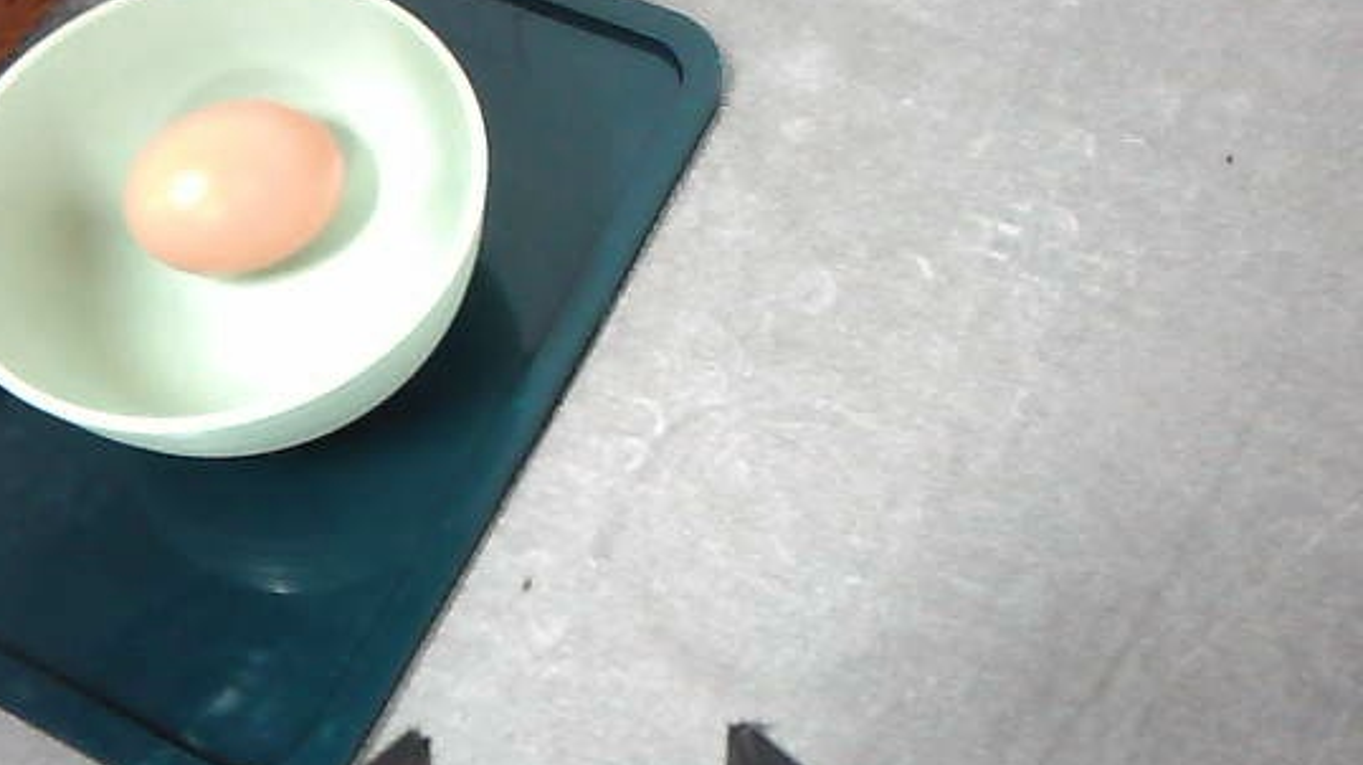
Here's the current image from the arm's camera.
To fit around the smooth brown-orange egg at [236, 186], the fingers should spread 6 cm.
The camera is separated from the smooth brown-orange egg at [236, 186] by 30 cm.
